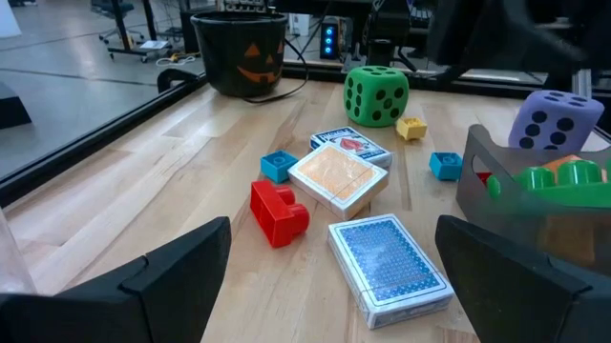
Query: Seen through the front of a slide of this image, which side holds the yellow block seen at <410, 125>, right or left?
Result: Right
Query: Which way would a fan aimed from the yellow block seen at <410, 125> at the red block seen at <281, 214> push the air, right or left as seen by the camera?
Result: Left
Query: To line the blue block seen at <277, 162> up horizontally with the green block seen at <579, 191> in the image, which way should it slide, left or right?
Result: Right
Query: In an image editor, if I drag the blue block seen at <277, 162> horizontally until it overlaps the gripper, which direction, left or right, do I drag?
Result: Right
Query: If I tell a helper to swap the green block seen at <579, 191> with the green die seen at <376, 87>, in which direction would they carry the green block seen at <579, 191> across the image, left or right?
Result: Left
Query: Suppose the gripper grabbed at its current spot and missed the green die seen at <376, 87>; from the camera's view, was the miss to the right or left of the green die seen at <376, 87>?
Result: Left
